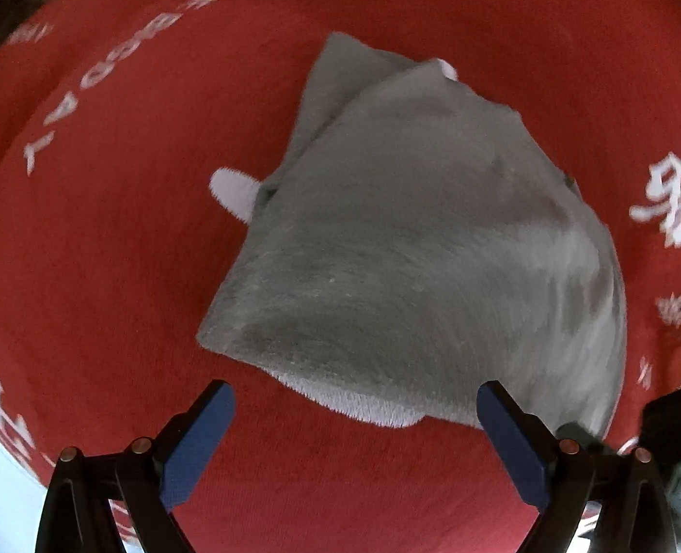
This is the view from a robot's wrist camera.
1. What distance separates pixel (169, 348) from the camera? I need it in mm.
around 122 millimetres
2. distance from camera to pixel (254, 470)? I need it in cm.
around 12.4 centimetres
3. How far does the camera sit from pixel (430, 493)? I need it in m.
around 0.154 metres
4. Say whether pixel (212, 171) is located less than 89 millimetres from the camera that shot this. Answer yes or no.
no
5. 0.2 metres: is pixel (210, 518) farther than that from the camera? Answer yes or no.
no
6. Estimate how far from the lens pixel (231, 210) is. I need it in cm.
around 14.3 centimetres
